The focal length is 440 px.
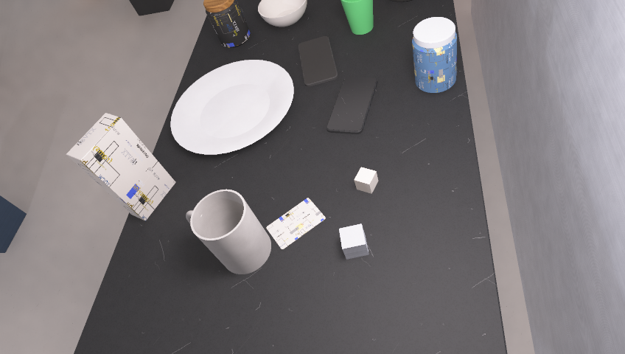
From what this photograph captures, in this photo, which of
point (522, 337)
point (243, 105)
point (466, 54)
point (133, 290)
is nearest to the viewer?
point (133, 290)

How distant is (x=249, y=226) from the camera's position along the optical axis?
61.8cm

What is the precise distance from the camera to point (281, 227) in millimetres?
711

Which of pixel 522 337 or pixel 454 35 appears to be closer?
pixel 454 35

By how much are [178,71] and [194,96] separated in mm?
1589

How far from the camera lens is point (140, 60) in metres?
2.571

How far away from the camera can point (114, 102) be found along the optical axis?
2384 mm

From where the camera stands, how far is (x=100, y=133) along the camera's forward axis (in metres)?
0.678

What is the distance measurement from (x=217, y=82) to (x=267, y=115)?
0.174 metres

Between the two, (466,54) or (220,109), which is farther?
(466,54)

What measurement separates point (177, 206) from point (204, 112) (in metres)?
0.230

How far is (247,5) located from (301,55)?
30.5 cm

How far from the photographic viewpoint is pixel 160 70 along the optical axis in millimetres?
2461

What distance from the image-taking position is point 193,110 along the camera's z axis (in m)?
0.930

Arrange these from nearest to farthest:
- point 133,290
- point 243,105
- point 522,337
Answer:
point 133,290 < point 243,105 < point 522,337

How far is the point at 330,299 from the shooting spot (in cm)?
62.0

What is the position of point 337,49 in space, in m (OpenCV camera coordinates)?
(0.053, -0.276, 0.948)

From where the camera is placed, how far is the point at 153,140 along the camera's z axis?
211.9 centimetres

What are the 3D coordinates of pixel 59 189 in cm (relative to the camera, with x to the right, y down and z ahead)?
(-119.9, 6.1, 207.5)

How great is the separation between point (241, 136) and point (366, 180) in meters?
0.286

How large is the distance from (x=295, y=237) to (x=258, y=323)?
14.1 cm

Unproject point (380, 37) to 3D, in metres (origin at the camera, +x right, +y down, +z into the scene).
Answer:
(0.145, -0.296, 0.934)

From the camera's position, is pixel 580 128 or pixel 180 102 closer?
pixel 580 128
